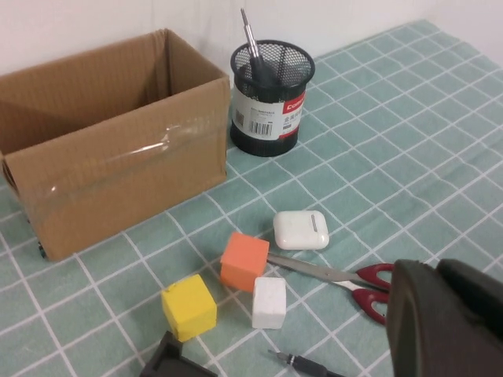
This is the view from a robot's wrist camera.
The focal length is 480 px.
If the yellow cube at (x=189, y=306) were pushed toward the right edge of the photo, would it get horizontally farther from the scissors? no
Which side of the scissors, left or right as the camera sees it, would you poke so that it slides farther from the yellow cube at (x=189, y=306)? left
